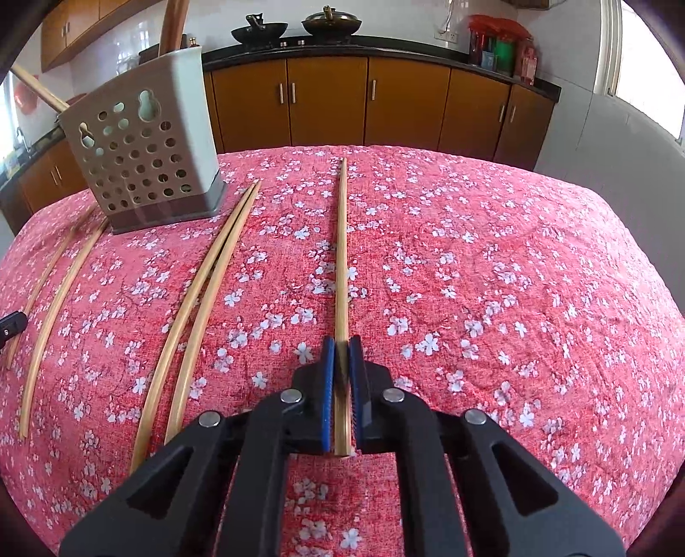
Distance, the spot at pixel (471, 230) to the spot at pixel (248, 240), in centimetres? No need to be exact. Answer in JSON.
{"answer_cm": 18}
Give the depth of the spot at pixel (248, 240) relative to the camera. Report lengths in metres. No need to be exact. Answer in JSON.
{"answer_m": 0.19}
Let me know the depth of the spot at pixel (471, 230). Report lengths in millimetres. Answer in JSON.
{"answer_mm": 206}
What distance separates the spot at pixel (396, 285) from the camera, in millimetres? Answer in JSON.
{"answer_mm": 162}
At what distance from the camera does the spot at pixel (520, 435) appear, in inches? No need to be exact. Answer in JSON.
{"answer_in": 4}
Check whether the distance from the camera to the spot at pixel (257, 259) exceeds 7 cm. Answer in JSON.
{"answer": true}
